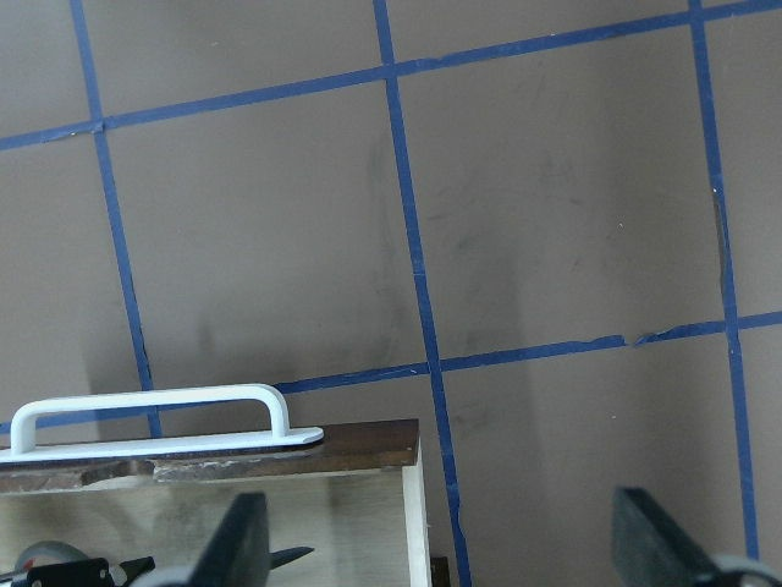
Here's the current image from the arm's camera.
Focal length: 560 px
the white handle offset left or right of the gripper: Left 23.4 cm.
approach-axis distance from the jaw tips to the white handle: 17.4 cm.
